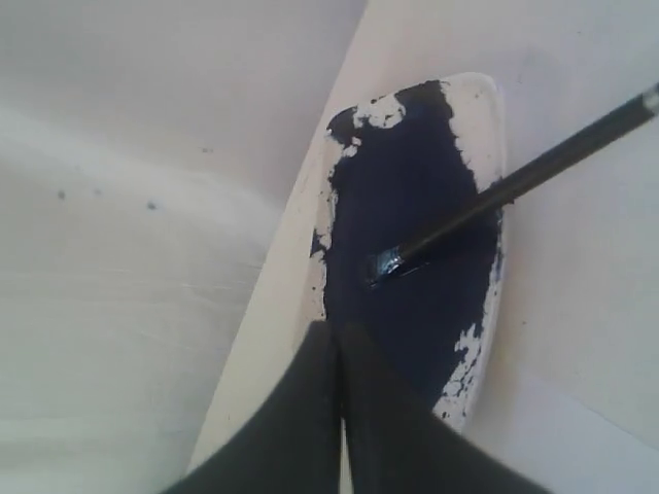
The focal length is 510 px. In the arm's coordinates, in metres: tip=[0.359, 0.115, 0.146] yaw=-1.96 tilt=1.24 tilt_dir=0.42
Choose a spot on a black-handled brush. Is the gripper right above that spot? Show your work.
Black-handled brush: at (639, 110)
Where the gripper would land: right of the picture
Offset right in the picture ≈ 0.022 m (measured parallel to the ground, though from here the point appears left of the landing spot)
Offset up in the picture ≈ 0.091 m
Picture right, in the arm's axes = (cos(yaw), sin(yaw)) = (cos(-1.96), sin(-1.96)) = (-0.379, -0.925)
Picture up, in the arm's axes = (-sin(yaw), cos(yaw)) = (0.925, -0.379)
Move = offset right * picture right + offset up * picture up = 0.022 * (-0.379, -0.925) + 0.091 * (0.925, -0.379) = (0.076, -0.055) m
New position = tip + move = (0.359, 0.115) + (0.076, -0.055) = (0.435, 0.060) m
Distance to move = sqrt(0.076^2 + (-0.055)^2) = 0.094 m
Lined up (within 0.02 m)? 0.094 >= 0.02, so no
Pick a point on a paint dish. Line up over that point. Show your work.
Paint dish: at (410, 153)
Where the gripper would land: right of the picture
Offset right in the picture ≈ -0.164 m
Offset up in the picture ≈ 0.174 m
Picture right, in the arm's axes = (cos(yaw), sin(yaw)) = (cos(-1.96), sin(-1.96)) = (-0.379, -0.925)
Picture up, in the arm's axes = (-sin(yaw), cos(yaw)) = (0.925, -0.379)
Move = offset right * picture right + offset up * picture up = -0.164 * (-0.379, -0.925) + 0.174 * (0.925, -0.379) = (0.223, 0.086) m
New position = tip + move = (0.359, 0.115) + (0.223, 0.086) = (0.582, 0.201) m
Distance to move = sqrt(0.223^2 + 0.086^2) = 0.239 m
Lined up to begin with (within 0.02 m)? 0.239 >= 0.02, so no
